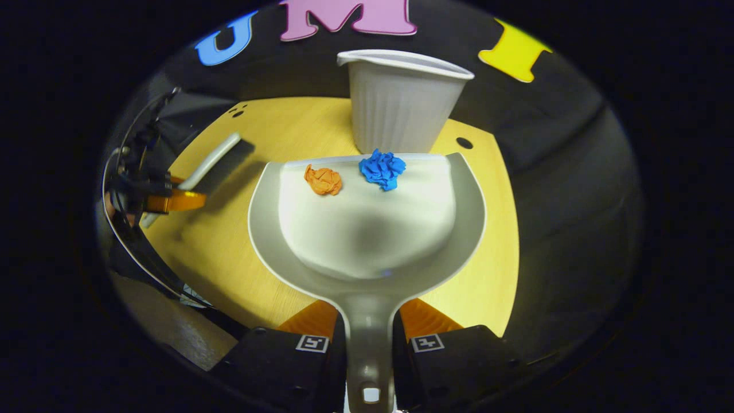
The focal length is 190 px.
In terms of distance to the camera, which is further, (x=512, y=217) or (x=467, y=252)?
(x=512, y=217)

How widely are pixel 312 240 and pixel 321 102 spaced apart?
0.461 metres

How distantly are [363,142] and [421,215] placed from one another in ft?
0.617

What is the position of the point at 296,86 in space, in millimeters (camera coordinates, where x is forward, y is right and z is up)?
(378, -204, 404)

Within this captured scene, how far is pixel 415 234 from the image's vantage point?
169mm

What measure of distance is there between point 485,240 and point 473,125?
0.356 metres

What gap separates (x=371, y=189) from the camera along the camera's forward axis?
7.38 inches

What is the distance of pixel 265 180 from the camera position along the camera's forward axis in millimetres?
168

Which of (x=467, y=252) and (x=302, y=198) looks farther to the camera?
(x=302, y=198)

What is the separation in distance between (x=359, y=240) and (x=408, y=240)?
4.6 centimetres

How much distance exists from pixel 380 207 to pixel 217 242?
27.9 cm

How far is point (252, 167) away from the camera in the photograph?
0.997ft

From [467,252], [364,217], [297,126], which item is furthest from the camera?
[297,126]

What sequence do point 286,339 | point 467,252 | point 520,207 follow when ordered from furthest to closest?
point 520,207, point 467,252, point 286,339

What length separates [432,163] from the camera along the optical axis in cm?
18.9

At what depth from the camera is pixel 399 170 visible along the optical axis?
179 millimetres

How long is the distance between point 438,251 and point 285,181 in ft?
0.602

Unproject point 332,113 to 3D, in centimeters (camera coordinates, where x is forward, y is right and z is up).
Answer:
(39.2, -9.0, 27.7)

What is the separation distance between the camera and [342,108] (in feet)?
1.331

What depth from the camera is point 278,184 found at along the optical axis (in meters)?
0.189

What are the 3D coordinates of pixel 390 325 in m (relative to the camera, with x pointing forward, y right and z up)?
(0.087, 0.013, -0.076)

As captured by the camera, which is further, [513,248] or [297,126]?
[297,126]

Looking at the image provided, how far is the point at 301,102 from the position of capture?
0.426 m
